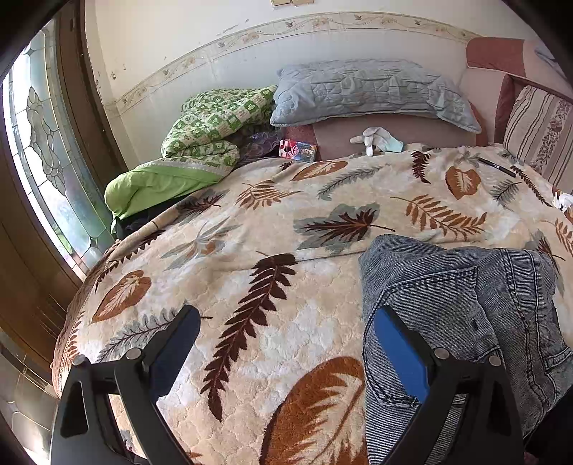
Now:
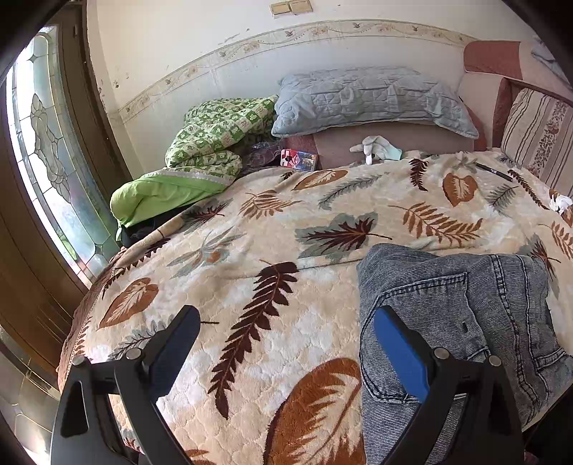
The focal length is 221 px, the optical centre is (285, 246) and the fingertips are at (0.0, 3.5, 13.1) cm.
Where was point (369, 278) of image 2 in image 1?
[373, 271]
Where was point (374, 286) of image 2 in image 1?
[379, 279]
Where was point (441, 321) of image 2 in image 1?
[450, 318]
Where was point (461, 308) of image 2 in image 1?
[471, 304]
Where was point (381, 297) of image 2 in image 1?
[386, 291]
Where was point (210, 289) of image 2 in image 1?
[203, 282]
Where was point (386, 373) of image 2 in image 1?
[392, 374]
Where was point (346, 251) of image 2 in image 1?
[347, 243]
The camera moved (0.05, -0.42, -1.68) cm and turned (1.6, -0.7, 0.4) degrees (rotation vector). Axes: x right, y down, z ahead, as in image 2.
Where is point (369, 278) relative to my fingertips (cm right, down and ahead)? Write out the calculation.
In image 1: (373, 271)
Lens distortion: small
With the camera's turn undone = (373, 271) rotated by (-1.6, 0.7, -0.4) degrees = (377, 277)
Parallax in x = 377 - 369 = 8 px, too small to triangulate
Depth by eye ≈ 22.4 cm
Right of the camera ≈ 9.0 cm
Down from the camera ≈ 3.5 cm
Offset = (right, down, depth) - fingertips = (9.0, 3.5, 22.4) - (0.0, 3.5, 13.1) = (9.0, 0.0, 9.3) cm
Between the fingers? no
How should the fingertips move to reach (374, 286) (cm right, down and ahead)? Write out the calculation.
In image 1: (379, 279)
Lens distortion: small
With the camera's turn undone = (379, 279) rotated by (-1.6, 0.7, -0.4) degrees = (383, 285)
Parallax in x = 383 - 374 = 9 px, too small to triangulate
Depth by eye ≈ 20.9 cm
Right of the camera ≈ 9.1 cm
Down from the camera ≈ 4.1 cm
Offset = (right, down, depth) - fingertips = (9.1, 4.1, 20.9) - (0.0, 3.5, 13.1) = (9.1, 0.6, 7.8) cm
Between the fingers? no
